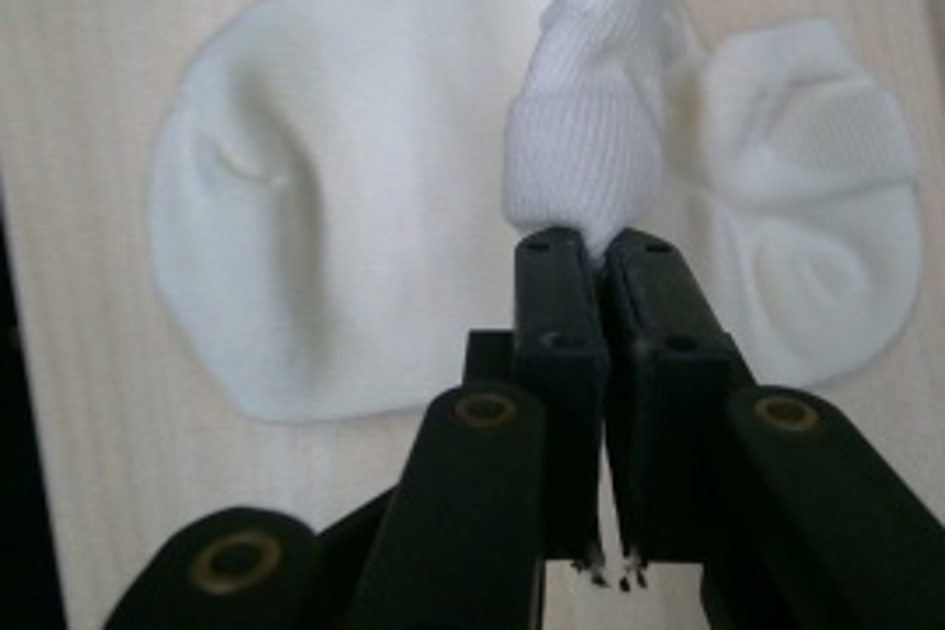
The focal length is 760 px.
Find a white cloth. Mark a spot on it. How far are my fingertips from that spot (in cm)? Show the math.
Where the fingertips would meet: pixel (573, 275), depth ≈ 11.2 cm
White cloth: pixel (330, 239), depth ≈ 16.2 cm
Forward = object depth - fingertip depth = 16.2 - 11.2 = 5.0 cm
Right of the fingertips ≈ -4.8 cm
Down from the fingertips ≈ -0.5 cm
Total distance = √(forward² + right² + down²) = √(5.0² + (-4.8)² + (-0.5)²) = 6.9 cm
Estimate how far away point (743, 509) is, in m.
0.07
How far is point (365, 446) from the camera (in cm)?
16.0
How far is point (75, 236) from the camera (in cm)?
16.3
